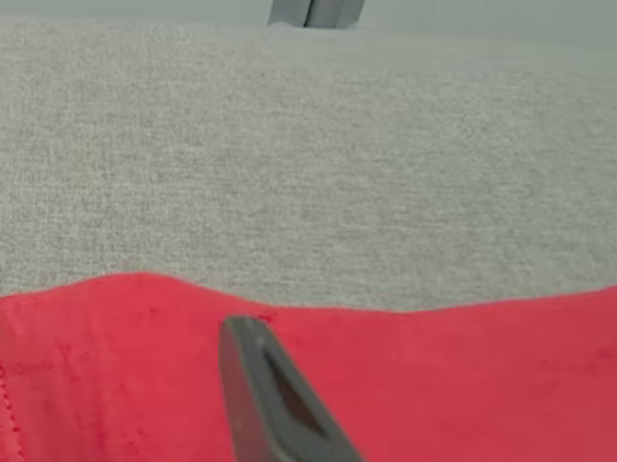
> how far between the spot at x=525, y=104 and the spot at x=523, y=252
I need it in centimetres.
9.7
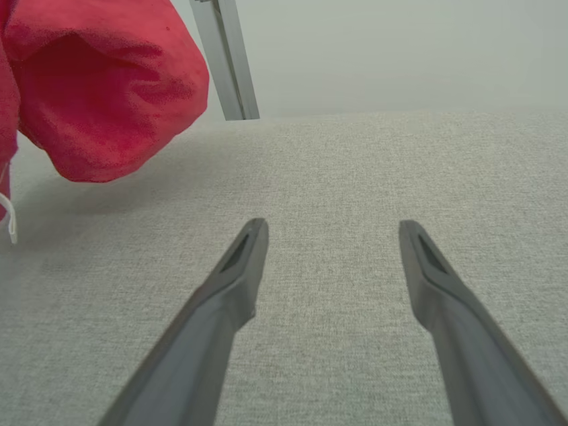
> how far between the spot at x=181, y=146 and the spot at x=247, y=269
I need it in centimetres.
29.7
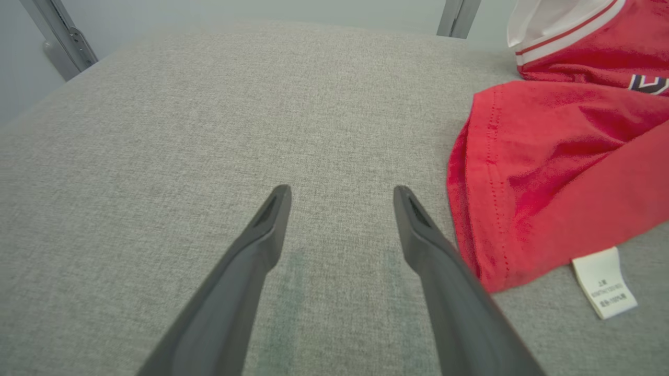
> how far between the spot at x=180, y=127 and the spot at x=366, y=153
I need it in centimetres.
13.9
